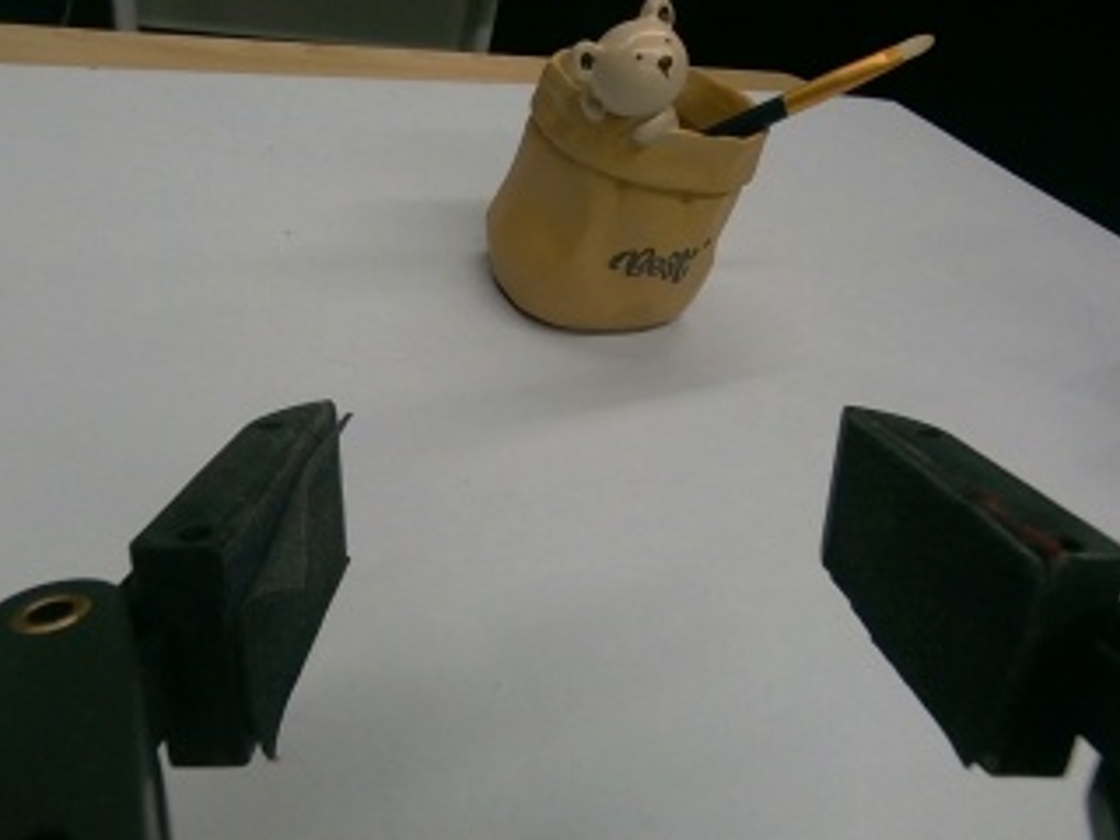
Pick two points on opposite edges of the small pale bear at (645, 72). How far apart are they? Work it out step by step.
Real size ≈ 2.9 cm
Endpoints: (586, 91), (686, 60)
Apparent size = sqrt((686 - 586)^2 + (91 - 60)^2) = 105 px
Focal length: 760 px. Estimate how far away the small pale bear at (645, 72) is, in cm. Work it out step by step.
Depth = focal length * real size / apparent size = 760 * 2.9 / 105 = 21.0 cm
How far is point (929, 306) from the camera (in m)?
0.370
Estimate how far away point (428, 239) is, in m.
0.302
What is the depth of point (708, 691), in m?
0.182
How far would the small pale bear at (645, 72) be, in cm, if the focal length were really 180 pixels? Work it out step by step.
Depth = focal length * real size / apparent size = 180 * 2.9 / 105 = 5.0 cm
